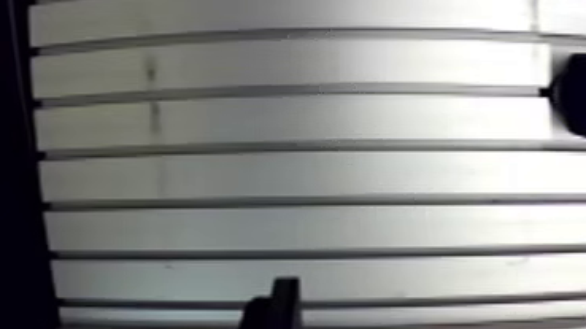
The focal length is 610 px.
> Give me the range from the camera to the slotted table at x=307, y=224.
55.2 centimeters
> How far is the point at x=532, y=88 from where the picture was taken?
52.3 centimeters
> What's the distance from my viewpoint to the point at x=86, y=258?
56.9 centimeters
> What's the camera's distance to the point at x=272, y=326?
13.6 centimeters
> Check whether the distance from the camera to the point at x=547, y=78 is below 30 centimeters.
no
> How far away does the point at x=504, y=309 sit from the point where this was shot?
55.6 centimeters
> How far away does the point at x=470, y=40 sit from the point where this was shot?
51.8 centimeters
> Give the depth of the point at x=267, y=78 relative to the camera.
53.2 centimeters
